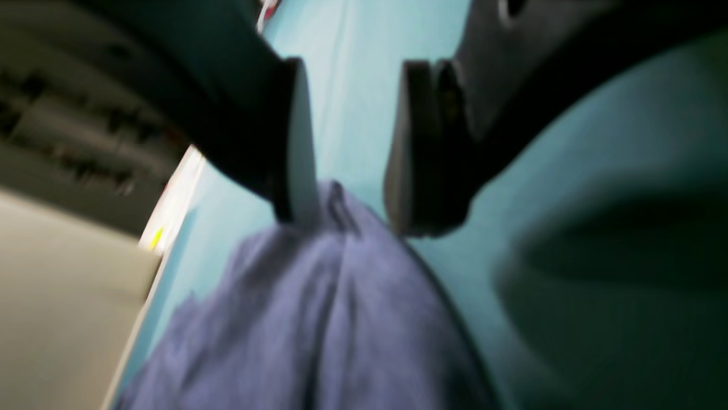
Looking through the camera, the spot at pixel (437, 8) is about 0.210 m away.
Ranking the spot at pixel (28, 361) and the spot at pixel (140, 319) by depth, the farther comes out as the spot at pixel (140, 319).
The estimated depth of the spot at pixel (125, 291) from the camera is 0.714 m.
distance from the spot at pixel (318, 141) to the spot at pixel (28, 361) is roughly 0.578 m
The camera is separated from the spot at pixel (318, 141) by 0.290 m.
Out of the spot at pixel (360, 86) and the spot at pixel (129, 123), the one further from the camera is the spot at pixel (129, 123).
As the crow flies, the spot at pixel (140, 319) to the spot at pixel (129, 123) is 1.301 m.
